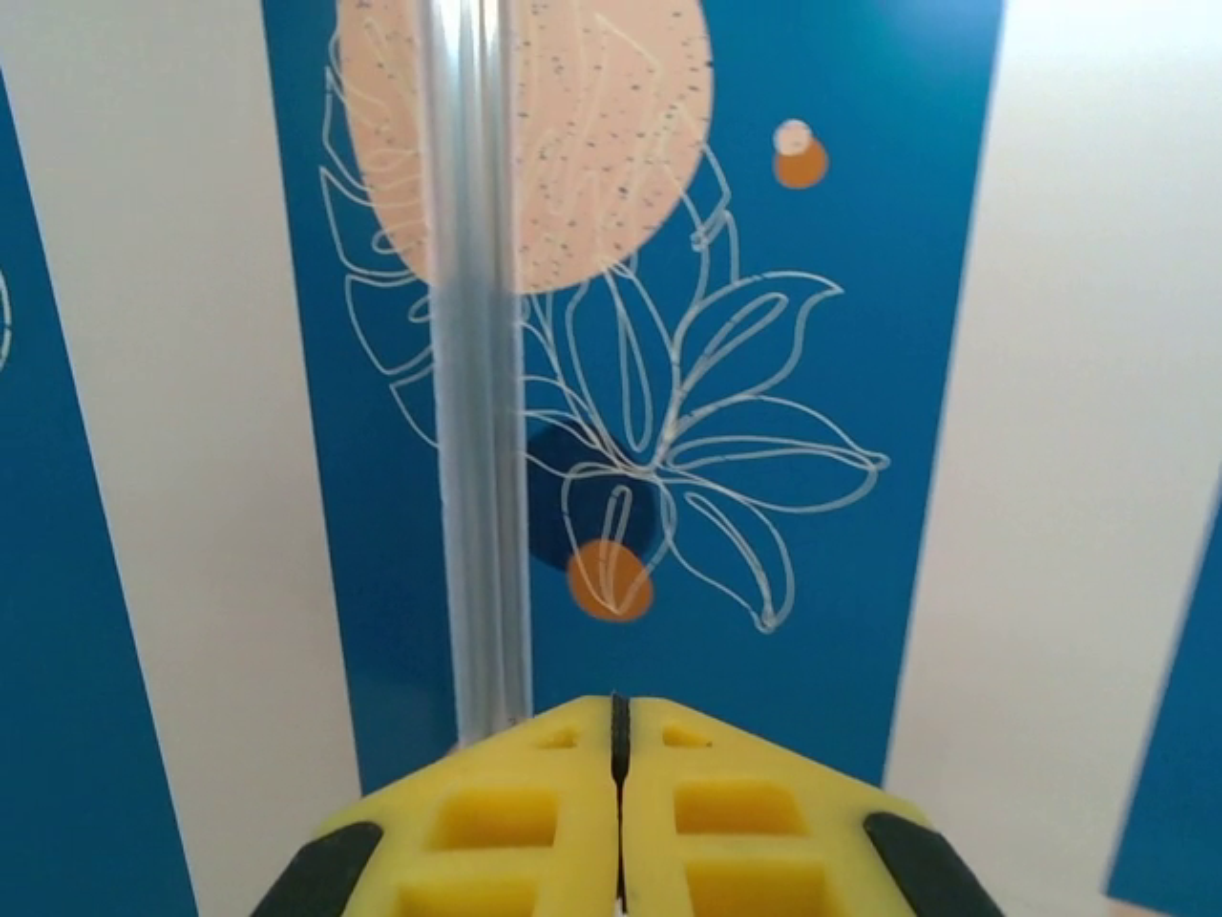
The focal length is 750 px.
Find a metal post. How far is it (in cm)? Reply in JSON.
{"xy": [468, 86], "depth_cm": 41.4}
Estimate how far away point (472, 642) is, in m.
0.514
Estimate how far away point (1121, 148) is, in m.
0.325
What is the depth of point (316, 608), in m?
0.386
